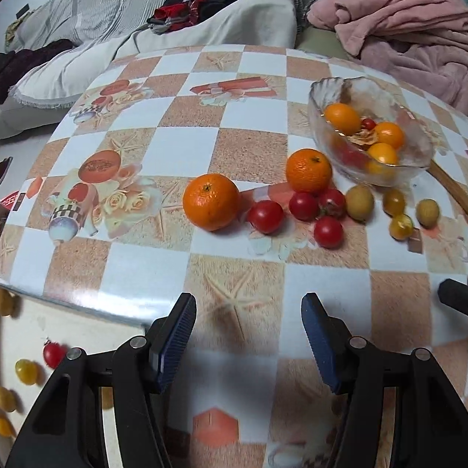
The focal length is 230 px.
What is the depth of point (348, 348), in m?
0.072
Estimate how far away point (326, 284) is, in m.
0.150
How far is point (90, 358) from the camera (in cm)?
6.5
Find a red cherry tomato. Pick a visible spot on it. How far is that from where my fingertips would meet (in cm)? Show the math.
Where the fingertips would meet: at (248, 297), depth ≈ 13.1 cm
Red cherry tomato: at (265, 216), depth ≈ 15.0 cm
Ahead = object depth − fingertip depth = 15.0 − 13.1 = 1.9 cm
Right of the fingertips ≈ 1.2 cm
Down from the fingertips ≈ -4.9 cm
Total distance = √(ahead² + right² + down²) = √(1.9² + 1.2² + (-4.9)²) = 5.4 cm
